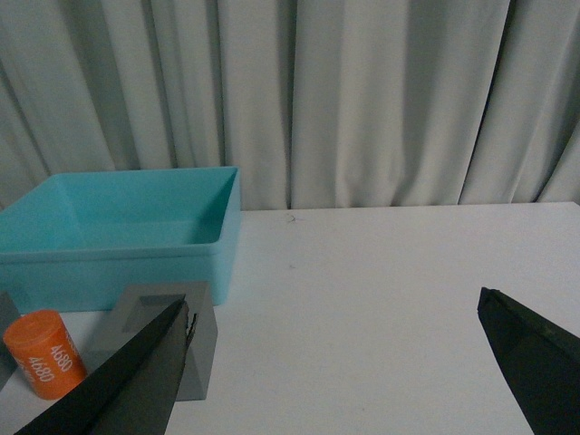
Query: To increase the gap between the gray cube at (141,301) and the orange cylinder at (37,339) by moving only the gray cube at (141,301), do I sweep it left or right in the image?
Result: right
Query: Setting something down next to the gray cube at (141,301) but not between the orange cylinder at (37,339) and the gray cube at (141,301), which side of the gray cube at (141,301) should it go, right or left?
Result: right
